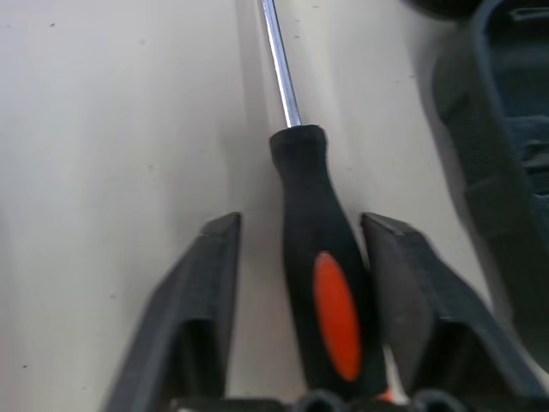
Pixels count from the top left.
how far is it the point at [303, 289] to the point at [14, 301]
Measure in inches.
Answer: The direct distance between the point at [303, 289] and the point at [14, 301] works out to 3.3 in.
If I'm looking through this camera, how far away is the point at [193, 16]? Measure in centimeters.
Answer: In this image, the depth of the point at [193, 16] is roughly 12.1 cm.
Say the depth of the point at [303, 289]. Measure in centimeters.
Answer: The point at [303, 289] appears at a camera distance of 8.7 cm.
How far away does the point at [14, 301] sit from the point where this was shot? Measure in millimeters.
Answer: The point at [14, 301] appears at a camera distance of 96 mm.
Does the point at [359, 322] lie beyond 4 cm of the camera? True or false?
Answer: True
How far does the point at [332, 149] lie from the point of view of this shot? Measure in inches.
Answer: In this image, the depth of the point at [332, 149] is roughly 4.5 in.
